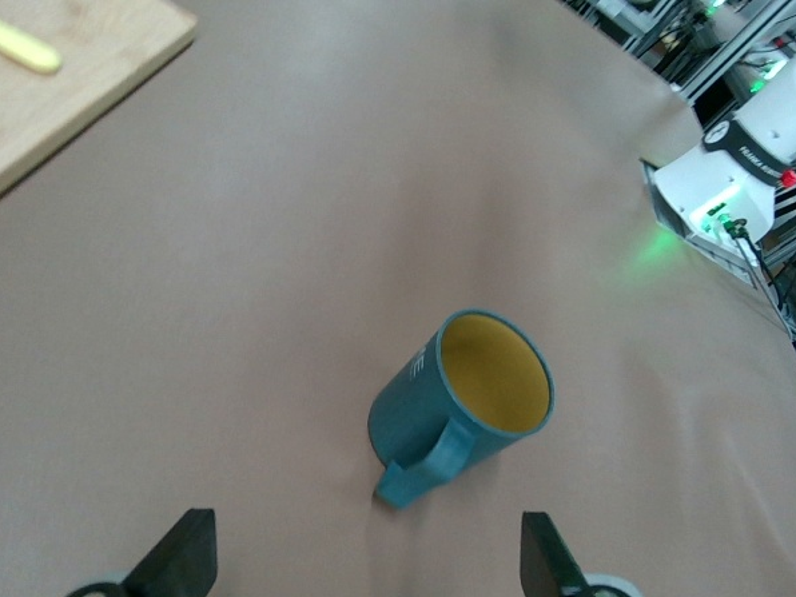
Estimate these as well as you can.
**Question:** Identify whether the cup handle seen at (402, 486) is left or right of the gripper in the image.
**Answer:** Right, that's it.

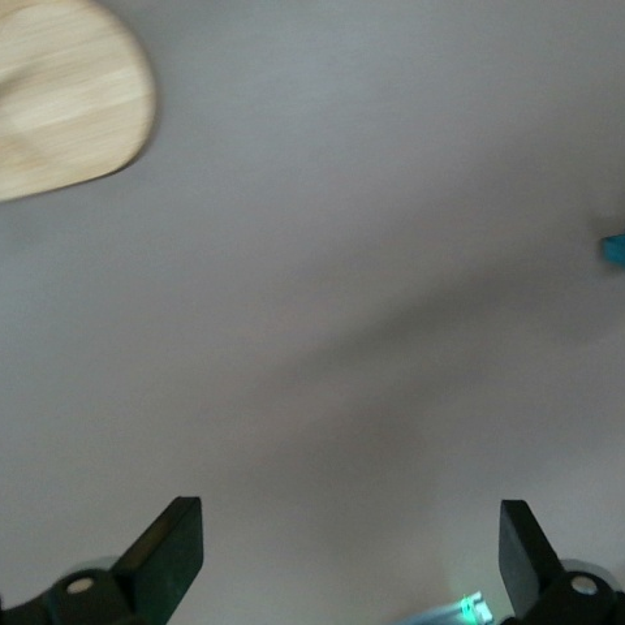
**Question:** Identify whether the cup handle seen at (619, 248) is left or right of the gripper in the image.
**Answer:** Right, that's it.

